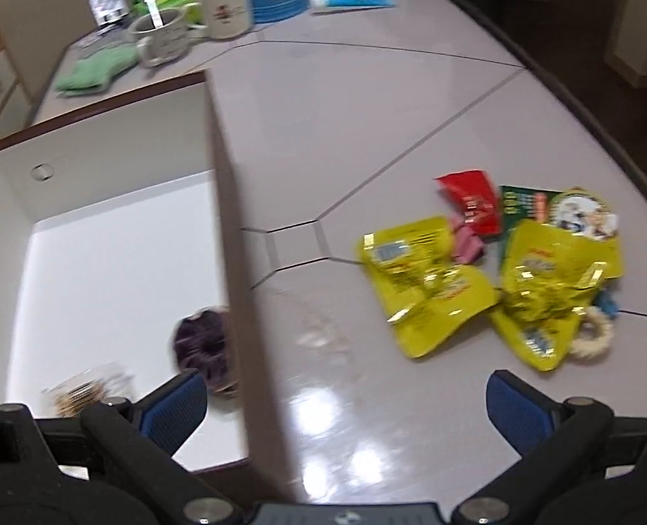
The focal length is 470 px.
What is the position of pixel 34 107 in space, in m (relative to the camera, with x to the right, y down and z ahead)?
(-0.489, -0.259, 0.654)

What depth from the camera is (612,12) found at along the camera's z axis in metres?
2.34

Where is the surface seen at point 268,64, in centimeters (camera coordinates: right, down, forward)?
(-7.9, -27.7, 61.7)

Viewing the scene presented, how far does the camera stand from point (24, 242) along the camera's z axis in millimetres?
434

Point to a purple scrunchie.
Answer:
[204, 346]

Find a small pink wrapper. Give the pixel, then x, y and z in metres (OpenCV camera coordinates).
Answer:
[467,242], at (0.118, -0.017, 0.377)

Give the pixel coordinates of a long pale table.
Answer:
(388,100)

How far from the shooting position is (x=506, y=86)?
1.786 feet

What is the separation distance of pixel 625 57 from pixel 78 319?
2.46 m

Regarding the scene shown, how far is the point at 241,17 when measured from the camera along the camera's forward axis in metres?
0.66

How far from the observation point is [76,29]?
3.889 ft

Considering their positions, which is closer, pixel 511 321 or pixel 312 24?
pixel 511 321

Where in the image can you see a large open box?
(223,213)

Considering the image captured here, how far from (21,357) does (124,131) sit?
0.768 ft

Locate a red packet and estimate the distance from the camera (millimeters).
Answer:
[473,201], 400 millimeters

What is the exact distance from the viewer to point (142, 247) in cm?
42.5

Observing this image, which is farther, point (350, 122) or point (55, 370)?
point (350, 122)

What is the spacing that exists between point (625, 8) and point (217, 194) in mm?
2338

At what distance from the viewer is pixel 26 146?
1.286 ft

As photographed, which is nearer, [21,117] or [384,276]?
[384,276]

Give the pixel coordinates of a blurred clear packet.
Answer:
(87, 390)

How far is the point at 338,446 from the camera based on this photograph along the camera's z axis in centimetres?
30.3

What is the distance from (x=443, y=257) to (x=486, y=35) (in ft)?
1.50
